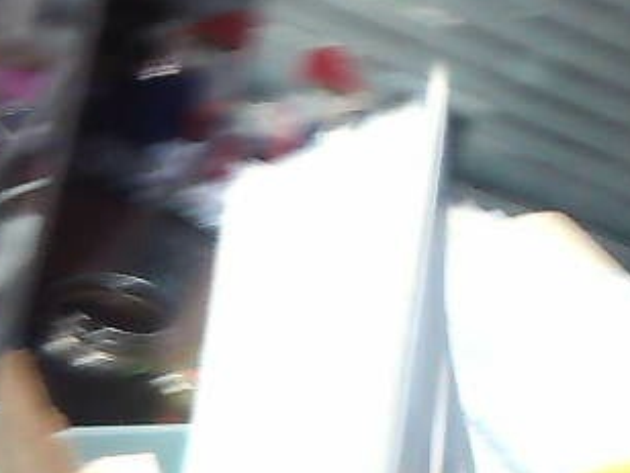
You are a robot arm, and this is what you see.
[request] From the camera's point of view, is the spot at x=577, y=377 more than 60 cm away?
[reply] no
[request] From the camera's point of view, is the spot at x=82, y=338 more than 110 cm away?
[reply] no
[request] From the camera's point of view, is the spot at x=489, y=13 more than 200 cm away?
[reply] no
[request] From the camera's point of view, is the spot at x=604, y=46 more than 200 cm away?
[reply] no
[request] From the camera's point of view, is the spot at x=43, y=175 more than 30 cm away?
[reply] yes
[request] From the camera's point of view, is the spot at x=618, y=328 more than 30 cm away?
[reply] yes
